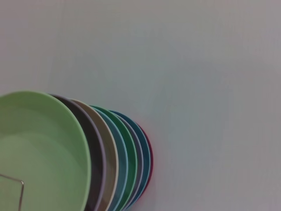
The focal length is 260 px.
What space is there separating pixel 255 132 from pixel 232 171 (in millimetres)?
81

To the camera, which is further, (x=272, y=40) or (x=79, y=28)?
(x=79, y=28)

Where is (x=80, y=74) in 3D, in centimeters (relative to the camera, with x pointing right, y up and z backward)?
(-14.7, 7.4, -62.0)

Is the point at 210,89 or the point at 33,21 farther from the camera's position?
the point at 33,21

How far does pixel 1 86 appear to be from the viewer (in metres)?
0.694

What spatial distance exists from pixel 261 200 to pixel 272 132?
0.120 m

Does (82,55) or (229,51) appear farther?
(82,55)

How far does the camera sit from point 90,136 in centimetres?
34.0

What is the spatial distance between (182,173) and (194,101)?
14.2 centimetres

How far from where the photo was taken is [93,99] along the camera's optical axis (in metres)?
0.599

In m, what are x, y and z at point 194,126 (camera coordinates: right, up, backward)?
(0.100, -0.040, -0.521)

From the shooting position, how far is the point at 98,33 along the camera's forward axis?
616 mm

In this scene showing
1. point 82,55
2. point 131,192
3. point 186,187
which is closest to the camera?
point 131,192

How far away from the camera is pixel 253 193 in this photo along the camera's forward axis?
0.476m

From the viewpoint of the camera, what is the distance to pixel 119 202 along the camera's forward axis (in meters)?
0.374

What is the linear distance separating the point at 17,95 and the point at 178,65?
0.316m

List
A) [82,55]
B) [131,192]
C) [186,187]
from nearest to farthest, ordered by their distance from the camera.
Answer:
1. [131,192]
2. [186,187]
3. [82,55]

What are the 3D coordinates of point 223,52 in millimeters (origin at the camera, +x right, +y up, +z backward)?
(155, 104, -518)

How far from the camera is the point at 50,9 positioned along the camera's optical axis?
2.198ft

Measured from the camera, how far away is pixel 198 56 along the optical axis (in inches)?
20.99

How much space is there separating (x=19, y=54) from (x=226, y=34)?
0.507 meters

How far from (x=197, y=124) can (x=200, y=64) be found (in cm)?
12.0

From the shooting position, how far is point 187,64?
21.21 inches
